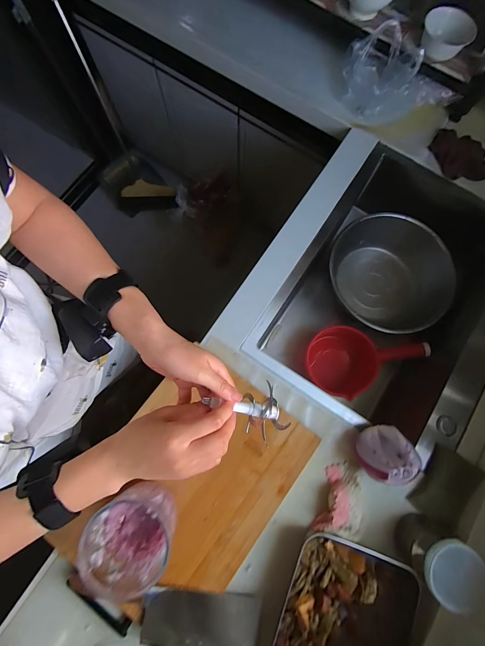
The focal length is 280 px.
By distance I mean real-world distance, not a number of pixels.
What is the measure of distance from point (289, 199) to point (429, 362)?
78.1 centimetres

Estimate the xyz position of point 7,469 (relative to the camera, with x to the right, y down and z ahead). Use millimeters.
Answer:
(-329, 207, 411)

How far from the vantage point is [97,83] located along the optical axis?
1061 mm

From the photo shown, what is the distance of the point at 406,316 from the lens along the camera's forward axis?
73.4 centimetres

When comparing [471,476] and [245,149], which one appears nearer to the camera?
[471,476]

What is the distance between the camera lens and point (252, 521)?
19.67 inches

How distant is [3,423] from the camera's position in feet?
0.943

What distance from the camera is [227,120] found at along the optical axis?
0.933 m

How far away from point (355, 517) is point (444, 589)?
0.132 metres

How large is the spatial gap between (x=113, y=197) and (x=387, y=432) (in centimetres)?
158.2

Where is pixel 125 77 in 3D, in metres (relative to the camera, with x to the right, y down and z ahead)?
(-0.439, -0.928, 1.053)

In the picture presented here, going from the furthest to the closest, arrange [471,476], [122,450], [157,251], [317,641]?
1. [157,251]
2. [471,476]
3. [317,641]
4. [122,450]

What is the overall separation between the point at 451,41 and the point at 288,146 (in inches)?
17.24

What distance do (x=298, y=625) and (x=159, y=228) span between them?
1.528m

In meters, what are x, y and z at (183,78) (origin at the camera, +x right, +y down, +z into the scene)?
(-0.184, -0.781, 0.885)

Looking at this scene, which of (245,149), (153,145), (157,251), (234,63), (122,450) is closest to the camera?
(122,450)

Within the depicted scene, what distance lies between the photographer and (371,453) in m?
0.475

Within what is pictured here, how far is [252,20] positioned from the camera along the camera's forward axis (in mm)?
722

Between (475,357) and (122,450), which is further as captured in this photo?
(475,357)

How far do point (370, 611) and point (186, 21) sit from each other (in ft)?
4.423

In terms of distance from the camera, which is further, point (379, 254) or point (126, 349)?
point (379, 254)

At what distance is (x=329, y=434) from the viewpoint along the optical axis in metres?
0.542

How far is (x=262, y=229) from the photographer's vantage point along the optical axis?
1.313m
